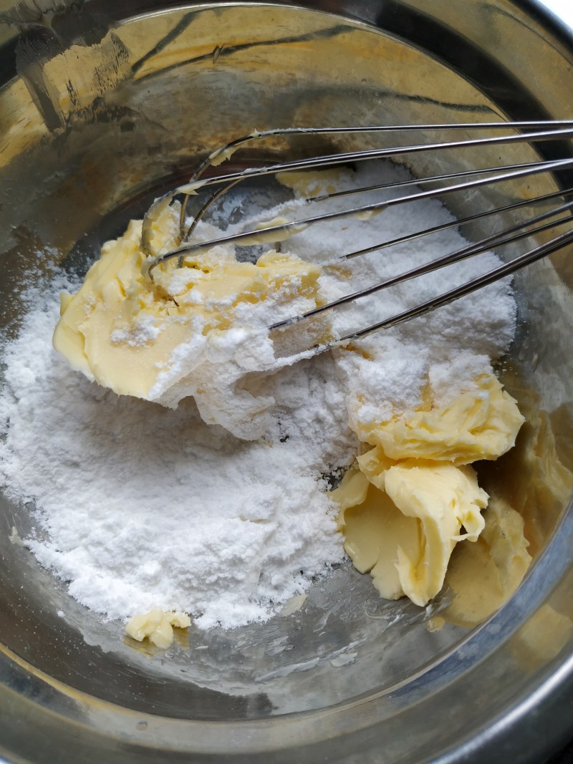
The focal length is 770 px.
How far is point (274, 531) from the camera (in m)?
0.274
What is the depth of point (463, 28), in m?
0.264
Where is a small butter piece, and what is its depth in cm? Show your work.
Pixel: (157, 626)
Opposite edges: (125, 631), (190, 621)
Apparent size = √((190 - 125)² + (631 - 621)²) = 66 px
Physical size ≈ 2.2 cm
Distance = focal length × physical size / apparent size = 770 × 2.2 / 66 = 25.7 cm
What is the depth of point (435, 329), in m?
0.279
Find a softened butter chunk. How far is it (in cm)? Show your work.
Pixel: (184, 325)
Opposite edges: (60, 318), (315, 306)
Apparent size = √((315 - 60)² + (318 - 306)²) = 255 px
Physical size ≈ 8.7 cm
Distance = focal length × physical size / apparent size = 770 × 8.7 / 255 = 26.3 cm
